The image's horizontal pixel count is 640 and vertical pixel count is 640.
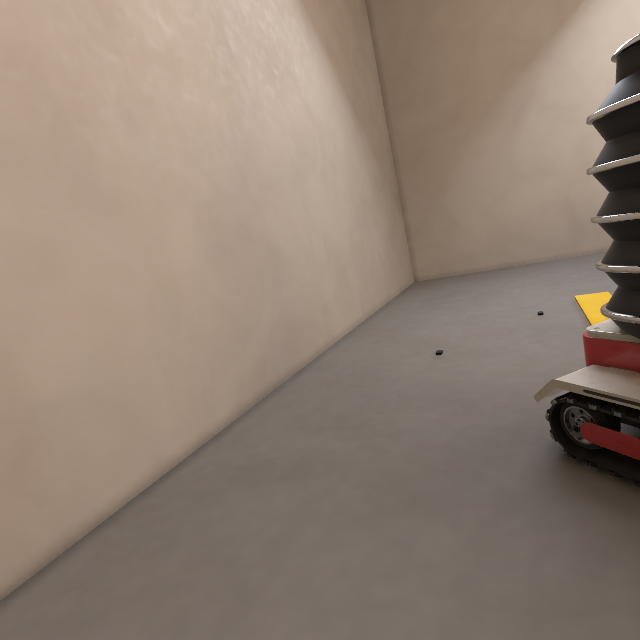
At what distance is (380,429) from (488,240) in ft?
9.253

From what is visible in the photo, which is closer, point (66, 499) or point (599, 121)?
point (599, 121)

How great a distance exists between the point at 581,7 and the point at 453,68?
2.771 ft

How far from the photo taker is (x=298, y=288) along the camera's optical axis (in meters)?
1.900

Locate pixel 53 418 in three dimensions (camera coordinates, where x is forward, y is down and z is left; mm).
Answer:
(890, 194, 525)

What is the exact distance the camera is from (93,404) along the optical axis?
97.3cm

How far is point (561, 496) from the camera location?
73.2cm

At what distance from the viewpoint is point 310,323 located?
6.440 feet

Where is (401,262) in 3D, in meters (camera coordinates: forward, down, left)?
(3.522, -0.448, -0.635)

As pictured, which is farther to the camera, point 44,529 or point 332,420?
point 332,420

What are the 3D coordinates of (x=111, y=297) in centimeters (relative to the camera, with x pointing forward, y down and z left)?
(104.8, -5.2, 48.3)

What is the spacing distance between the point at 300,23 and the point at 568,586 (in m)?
2.520

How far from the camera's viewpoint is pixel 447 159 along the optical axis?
351.0 cm

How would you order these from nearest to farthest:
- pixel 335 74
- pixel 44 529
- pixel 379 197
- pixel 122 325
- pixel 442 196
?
1. pixel 44 529
2. pixel 122 325
3. pixel 335 74
4. pixel 379 197
5. pixel 442 196

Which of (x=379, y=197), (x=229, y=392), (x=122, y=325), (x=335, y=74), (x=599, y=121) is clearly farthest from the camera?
(x=379, y=197)

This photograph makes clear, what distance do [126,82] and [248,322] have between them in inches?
30.22

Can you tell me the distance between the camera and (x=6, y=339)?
0.829 m

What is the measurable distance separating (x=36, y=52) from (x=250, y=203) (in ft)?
2.567

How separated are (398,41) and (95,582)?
3.844m

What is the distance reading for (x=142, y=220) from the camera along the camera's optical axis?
3.811ft

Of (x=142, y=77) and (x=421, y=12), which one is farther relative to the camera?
(x=421, y=12)

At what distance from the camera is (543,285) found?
250.3 cm

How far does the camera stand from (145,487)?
1.070 m
